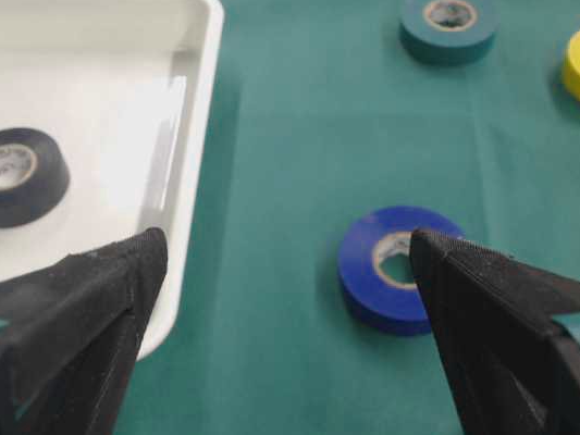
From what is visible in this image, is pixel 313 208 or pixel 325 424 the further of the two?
pixel 313 208

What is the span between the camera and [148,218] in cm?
42.9

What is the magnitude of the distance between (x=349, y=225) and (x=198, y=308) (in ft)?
0.34

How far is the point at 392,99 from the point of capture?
48.5 cm

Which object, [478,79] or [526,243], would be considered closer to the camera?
[526,243]

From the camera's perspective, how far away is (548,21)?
53.0cm

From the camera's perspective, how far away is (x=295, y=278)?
0.40m

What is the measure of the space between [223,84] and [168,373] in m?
0.22

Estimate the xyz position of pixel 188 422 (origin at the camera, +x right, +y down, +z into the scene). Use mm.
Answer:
(-52, 105, 353)

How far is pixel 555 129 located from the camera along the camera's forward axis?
46.4 centimetres

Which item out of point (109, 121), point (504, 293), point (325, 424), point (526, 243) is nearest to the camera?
point (504, 293)

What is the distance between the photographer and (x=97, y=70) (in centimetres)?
51.0

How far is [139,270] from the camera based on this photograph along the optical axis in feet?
0.47

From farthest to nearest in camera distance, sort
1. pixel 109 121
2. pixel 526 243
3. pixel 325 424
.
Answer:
pixel 109 121 > pixel 526 243 > pixel 325 424

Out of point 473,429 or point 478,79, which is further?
point 478,79

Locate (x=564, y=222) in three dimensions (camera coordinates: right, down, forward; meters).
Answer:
(0.165, 0.003, 0.419)

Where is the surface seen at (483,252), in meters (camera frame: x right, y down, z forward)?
(0.038, 0.007, 0.138)

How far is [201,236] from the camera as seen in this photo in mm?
421

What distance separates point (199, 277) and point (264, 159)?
0.320 ft

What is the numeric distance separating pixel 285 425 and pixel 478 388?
0.770 ft

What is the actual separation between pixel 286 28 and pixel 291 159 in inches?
5.22

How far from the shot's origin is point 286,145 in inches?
18.24

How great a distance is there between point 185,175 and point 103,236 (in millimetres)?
71
